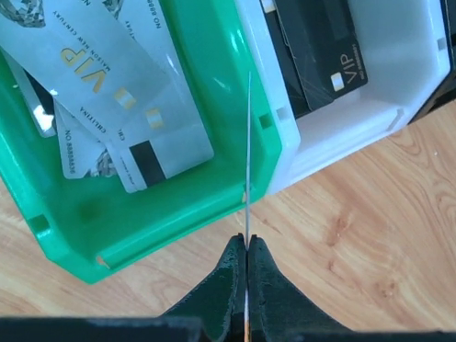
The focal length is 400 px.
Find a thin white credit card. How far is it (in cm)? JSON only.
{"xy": [56, 29], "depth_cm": 20.6}
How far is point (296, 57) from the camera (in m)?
0.26
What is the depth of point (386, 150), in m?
0.33
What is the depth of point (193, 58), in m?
0.23
